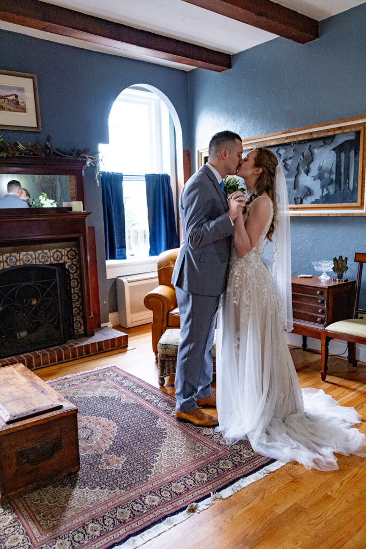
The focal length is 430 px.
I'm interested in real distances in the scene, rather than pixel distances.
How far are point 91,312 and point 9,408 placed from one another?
228 centimetres

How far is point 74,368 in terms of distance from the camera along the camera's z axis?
3697 millimetres

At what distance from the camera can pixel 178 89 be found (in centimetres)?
504

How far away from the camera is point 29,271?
388 cm

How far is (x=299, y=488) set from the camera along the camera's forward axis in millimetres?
2004

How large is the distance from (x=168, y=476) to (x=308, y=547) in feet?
2.40

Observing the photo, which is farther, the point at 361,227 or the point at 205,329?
the point at 361,227

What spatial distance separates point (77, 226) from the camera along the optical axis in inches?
159

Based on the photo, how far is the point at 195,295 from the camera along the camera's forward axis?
245cm

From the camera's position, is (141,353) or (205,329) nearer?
(205,329)

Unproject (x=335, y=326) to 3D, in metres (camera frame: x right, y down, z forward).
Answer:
(1.15, 0.39, 3.22)

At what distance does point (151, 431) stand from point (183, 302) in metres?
0.81

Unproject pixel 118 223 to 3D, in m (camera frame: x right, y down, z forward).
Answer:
(-0.76, -0.60, 5.01)

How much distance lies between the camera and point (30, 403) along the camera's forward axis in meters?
2.13

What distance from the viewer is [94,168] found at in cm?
438

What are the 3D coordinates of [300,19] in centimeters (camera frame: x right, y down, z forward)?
(96, -209, 350)

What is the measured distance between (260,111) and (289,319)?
2.53m

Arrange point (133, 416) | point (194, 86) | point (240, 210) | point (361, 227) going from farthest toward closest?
point (194, 86) > point (361, 227) > point (133, 416) > point (240, 210)

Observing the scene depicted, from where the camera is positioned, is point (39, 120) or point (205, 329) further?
point (39, 120)

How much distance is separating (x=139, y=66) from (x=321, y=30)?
6.36 feet

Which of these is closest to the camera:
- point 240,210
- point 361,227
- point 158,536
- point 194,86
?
point 158,536

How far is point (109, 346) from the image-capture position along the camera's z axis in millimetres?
4117

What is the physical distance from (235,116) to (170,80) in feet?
3.22
